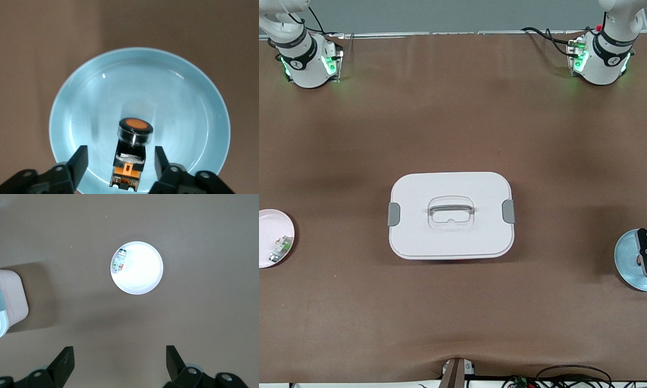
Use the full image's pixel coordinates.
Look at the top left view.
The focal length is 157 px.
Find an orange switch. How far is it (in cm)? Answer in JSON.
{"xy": [130, 155], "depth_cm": 14.3}
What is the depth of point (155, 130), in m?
0.177
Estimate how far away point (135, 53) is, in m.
0.152
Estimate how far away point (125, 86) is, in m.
0.166
